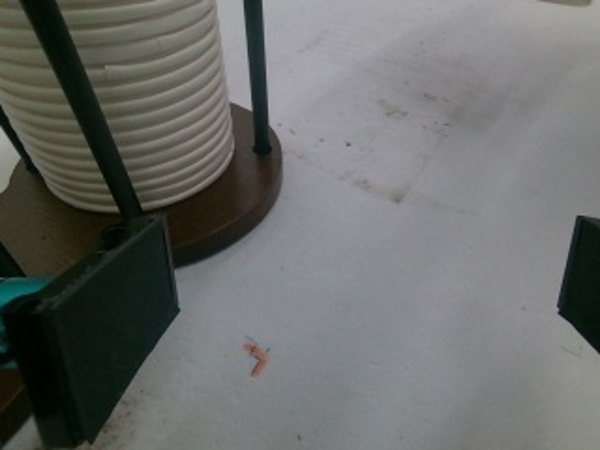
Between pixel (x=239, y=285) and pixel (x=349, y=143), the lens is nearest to pixel (x=239, y=285).
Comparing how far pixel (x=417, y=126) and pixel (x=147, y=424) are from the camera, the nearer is pixel (x=147, y=424).
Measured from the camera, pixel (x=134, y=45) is 12cm away.
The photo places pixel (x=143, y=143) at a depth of 14cm.
